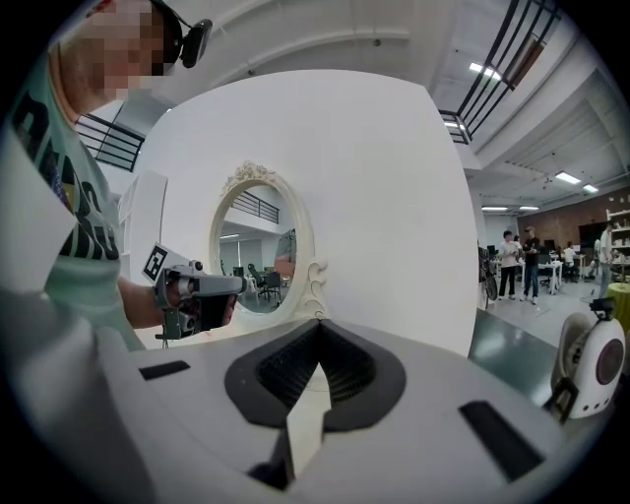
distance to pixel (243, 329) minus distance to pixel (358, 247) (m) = 0.079
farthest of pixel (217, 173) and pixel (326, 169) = pixel (217, 173)
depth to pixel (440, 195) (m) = 0.437
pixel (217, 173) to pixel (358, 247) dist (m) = 0.801
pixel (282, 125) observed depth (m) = 0.579
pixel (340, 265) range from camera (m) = 0.511
